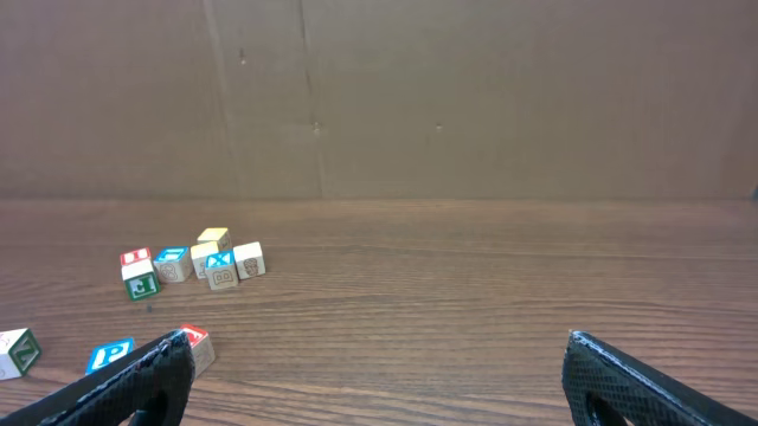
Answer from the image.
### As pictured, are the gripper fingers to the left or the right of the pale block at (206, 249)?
right

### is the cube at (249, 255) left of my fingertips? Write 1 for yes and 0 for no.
1

